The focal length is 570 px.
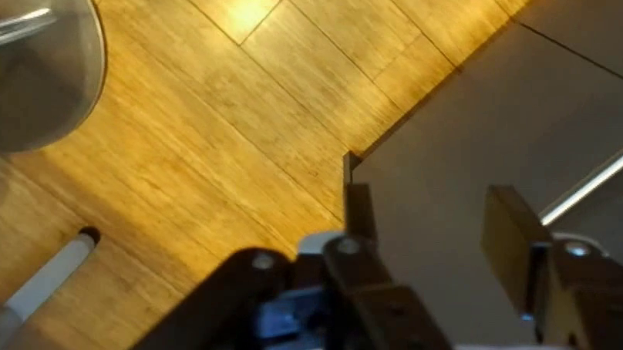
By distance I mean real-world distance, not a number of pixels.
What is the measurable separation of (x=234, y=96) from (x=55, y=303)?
75.8cm

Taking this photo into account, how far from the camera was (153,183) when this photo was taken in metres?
1.312

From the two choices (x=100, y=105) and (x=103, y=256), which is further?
(x=103, y=256)

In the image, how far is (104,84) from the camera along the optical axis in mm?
1215

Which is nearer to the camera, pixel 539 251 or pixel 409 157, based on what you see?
pixel 539 251

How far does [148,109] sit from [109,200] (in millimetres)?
256

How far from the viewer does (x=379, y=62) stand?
1144 mm

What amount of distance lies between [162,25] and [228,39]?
0.447 feet

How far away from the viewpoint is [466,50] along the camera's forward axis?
43.82 inches

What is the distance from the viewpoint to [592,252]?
12.5cm

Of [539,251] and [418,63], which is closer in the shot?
[539,251]

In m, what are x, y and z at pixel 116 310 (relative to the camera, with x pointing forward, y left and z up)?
(1.483, 0.501, -0.349)

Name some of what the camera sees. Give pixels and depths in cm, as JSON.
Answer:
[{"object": "table leg", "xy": [7, 322], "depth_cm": 145.5}]

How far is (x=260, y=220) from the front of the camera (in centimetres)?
133.3

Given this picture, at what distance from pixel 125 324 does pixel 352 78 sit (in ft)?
2.913

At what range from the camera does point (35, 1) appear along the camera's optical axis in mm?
1137

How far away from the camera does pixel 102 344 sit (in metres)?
1.537

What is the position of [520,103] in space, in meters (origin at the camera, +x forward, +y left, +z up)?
(0.751, -0.280, 0.096)
